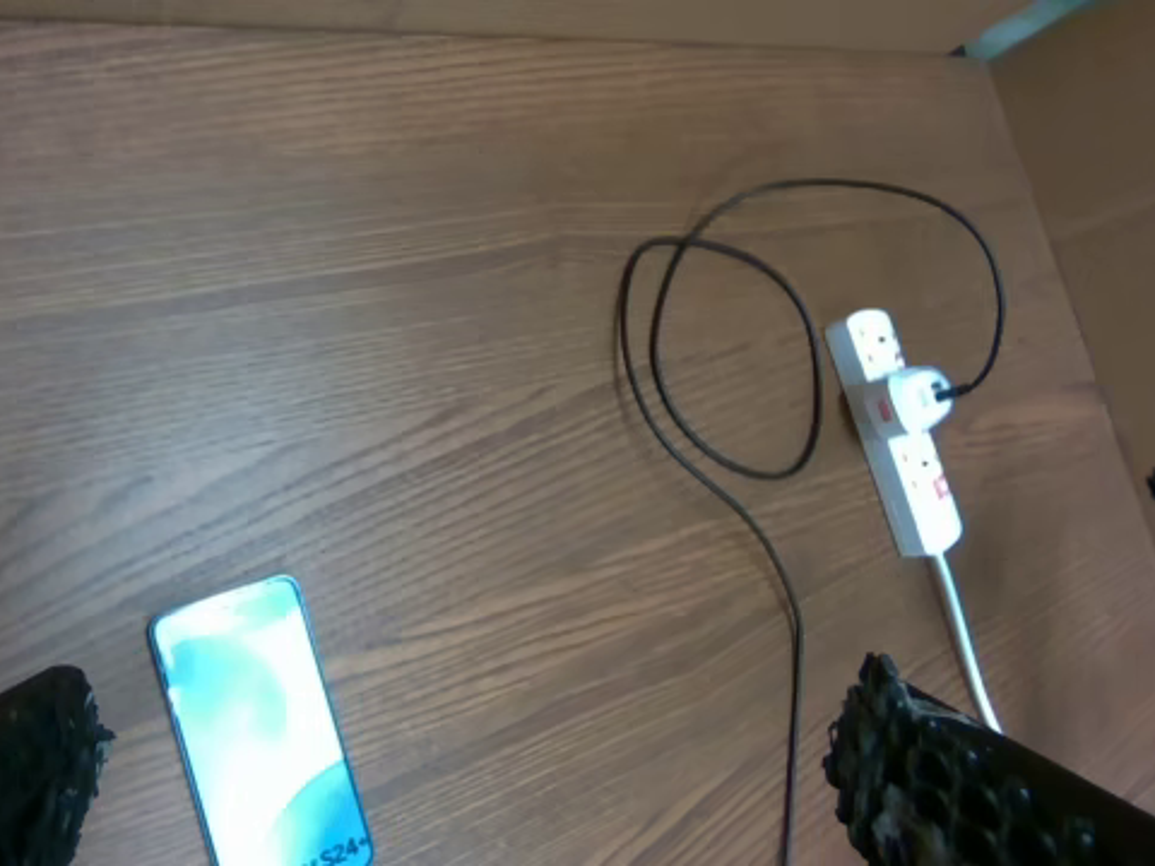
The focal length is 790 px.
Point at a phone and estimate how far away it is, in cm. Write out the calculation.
Position in the image: (263, 749)
Endpoints: (184, 759), (332, 717)
Span in pixels = √((332 − 184)² + (759 − 717)²) = 154 px
True span ≈ 7.4 cm
Distance from the camera = focal length × true span ÷ span in pixels = 790 × 7.4 ÷ 154 = 38.0 cm
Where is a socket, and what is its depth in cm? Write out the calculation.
Position in the image: (860, 337)
Endpoints: (854, 316), (936, 554)
Span in pixels = √((936 − 854)² + (554 − 316)²) = 252 px
True span ≈ 20.7 cm
Distance from the camera = focal length × true span ÷ span in pixels = 790 × 20.7 ÷ 252 = 64.9 cm
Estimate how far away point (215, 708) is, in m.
0.387
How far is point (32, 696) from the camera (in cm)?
8.3
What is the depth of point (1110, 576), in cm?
79.8
